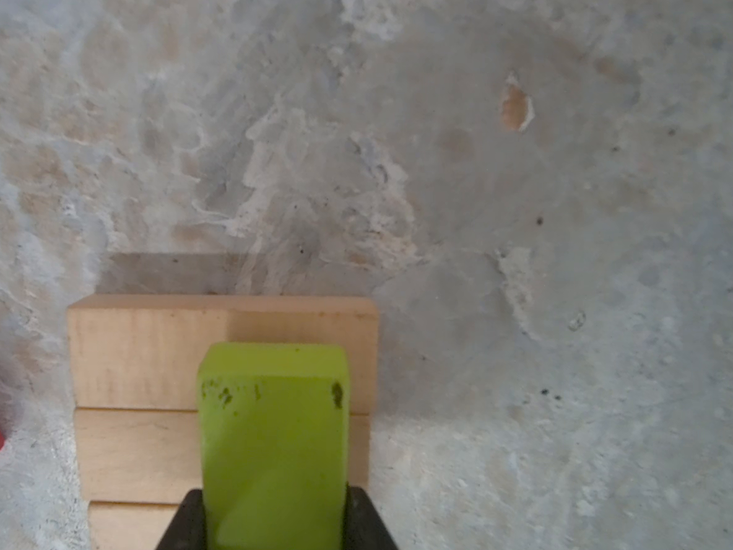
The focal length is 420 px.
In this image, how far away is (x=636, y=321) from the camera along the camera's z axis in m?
0.13

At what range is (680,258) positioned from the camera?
126 millimetres

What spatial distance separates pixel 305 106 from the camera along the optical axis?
0.335 ft

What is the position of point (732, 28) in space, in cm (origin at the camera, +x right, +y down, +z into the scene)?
(8.1, -5.3, 11.6)

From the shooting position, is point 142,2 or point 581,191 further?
point 581,191

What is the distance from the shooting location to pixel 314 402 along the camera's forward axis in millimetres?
81

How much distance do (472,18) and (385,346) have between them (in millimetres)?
78

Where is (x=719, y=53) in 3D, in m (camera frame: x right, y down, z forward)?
(0.079, -0.048, 0.117)

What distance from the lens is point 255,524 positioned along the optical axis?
0.08m

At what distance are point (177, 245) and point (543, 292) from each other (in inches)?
3.82

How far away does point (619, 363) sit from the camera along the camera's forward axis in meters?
0.13

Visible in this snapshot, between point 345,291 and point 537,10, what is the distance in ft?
0.25

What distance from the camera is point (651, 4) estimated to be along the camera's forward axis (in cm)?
11.2

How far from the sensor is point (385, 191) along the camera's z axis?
0.11 metres

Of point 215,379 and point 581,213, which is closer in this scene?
point 215,379

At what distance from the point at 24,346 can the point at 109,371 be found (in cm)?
3.4

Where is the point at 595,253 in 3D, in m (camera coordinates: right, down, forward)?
(0.056, -0.005, 0.122)

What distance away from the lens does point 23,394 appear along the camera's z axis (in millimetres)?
102

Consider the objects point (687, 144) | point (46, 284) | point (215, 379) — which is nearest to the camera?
point (215, 379)

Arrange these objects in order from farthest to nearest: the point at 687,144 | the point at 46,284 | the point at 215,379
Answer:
the point at 687,144 > the point at 46,284 > the point at 215,379

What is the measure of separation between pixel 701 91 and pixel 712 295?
4.8 centimetres

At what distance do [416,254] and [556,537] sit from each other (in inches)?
3.57
